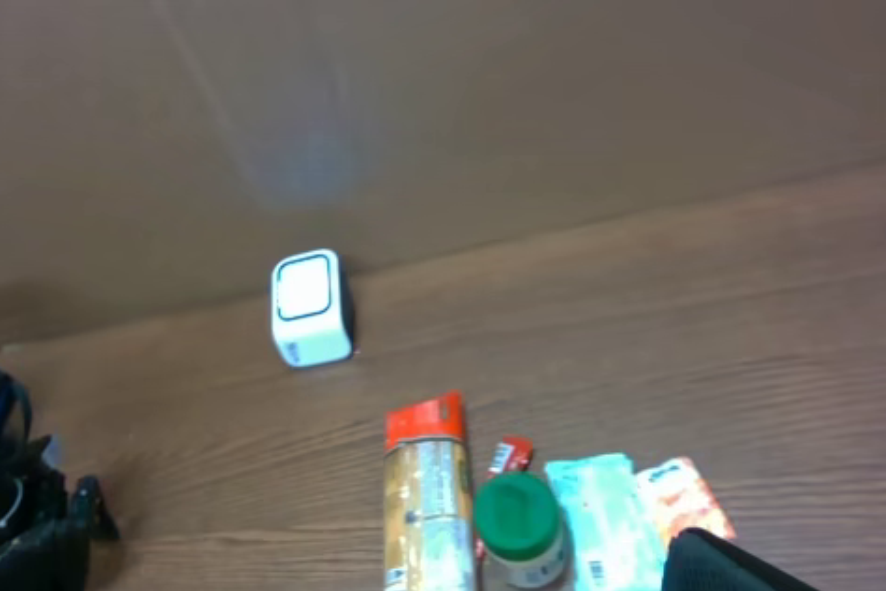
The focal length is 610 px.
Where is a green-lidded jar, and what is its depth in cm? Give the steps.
Pixel: (518, 513)
Edge pixels: (497, 478), (549, 581)
Span in the image = sqrt((549 - 497)^2 + (581 - 478)^2) = 115 px
Real span: about 9.1 cm
Distance = focal length * real span / span in the image = 610 * 9.1 / 115 = 48.3 cm
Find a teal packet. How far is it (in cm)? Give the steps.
Pixel: (593, 483)
Edge pixels: (573, 541), (652, 522)
Span in the image = sqrt((652 - 573)^2 + (541 - 522)^2) = 81 px
Real span: about 6.3 cm
Distance = focal length * real span / span in the image = 610 * 6.3 / 81 = 47.4 cm
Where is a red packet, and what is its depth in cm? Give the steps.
Pixel: (675, 492)
Edge pixels: (654, 521), (711, 492)
Span in the image = sqrt((711 - 654)^2 + (521 - 492)^2) = 64 px
Real span: about 5.1 cm
Distance = focal length * real span / span in the image = 610 * 5.1 / 64 = 48.6 cm
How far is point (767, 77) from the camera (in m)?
0.622
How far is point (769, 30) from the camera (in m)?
0.589
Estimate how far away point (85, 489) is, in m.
0.607
